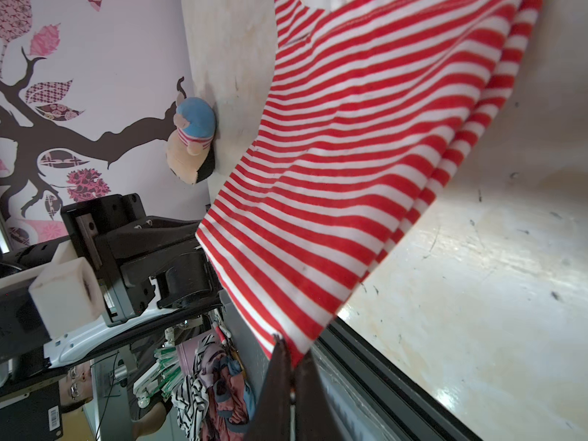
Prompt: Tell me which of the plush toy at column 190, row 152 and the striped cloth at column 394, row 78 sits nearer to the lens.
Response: the striped cloth

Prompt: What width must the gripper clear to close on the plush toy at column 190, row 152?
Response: about 9.5 centimeters

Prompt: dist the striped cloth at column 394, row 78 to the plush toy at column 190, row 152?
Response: about 44.5 centimeters

